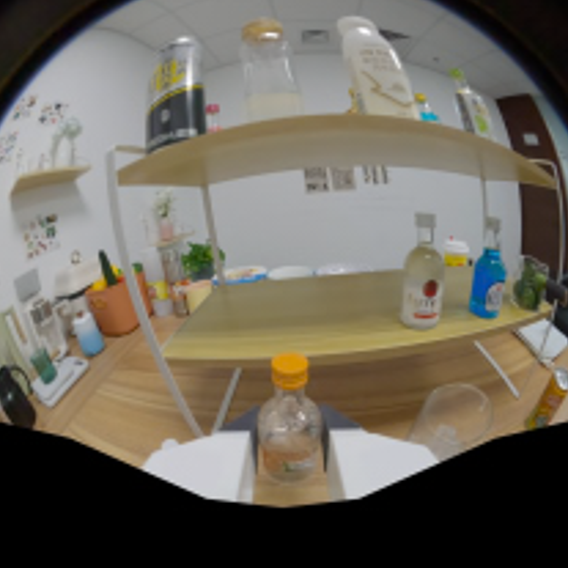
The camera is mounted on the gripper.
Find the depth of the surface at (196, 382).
roughly 0.38 m
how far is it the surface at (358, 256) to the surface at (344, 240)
roughly 0.19 m
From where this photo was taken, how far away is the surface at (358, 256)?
roughly 1.98 m
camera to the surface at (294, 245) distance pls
roughly 2.00 m
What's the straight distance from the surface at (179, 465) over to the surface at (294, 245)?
roughly 1.98 m
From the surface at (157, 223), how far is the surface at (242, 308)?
roughly 1.21 m
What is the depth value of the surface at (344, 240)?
roughly 1.94 m
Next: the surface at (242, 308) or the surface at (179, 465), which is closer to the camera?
the surface at (179, 465)
